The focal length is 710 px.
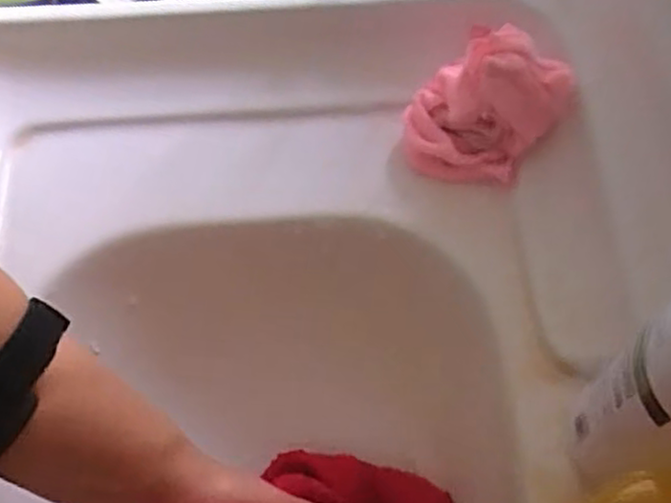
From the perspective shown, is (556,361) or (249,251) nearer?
(556,361)

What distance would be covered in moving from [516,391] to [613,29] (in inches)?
8.63

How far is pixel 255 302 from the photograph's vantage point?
0.466m

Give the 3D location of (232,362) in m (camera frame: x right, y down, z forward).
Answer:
(-0.068, 0.074, 0.474)

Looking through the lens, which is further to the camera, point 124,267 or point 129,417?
point 124,267

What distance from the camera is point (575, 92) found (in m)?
0.417

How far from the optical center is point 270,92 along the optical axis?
1.530 ft

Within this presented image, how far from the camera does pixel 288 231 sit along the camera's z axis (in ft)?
1.462

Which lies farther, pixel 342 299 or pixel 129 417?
pixel 342 299

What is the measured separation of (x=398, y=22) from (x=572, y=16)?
0.351 ft

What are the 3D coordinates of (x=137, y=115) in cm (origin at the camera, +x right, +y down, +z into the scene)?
(-12.9, -8.9, 46.3)

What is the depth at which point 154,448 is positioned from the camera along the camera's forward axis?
329mm

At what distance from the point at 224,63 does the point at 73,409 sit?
248mm

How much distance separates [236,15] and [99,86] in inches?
3.91

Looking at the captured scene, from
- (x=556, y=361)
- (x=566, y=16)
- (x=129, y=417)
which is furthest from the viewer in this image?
(x=566, y=16)

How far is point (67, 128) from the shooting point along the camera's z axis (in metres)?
0.459

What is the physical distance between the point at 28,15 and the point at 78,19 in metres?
0.033

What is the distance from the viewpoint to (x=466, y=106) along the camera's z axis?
428mm

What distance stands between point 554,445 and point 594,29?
244 millimetres

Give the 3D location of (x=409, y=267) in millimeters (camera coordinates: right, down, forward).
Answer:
(47, 10, 450)

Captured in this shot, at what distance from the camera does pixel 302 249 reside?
451 mm

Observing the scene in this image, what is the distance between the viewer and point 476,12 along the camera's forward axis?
1.471ft

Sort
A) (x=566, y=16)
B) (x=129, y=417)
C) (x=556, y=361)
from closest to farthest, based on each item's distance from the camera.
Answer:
(x=129, y=417) < (x=556, y=361) < (x=566, y=16)
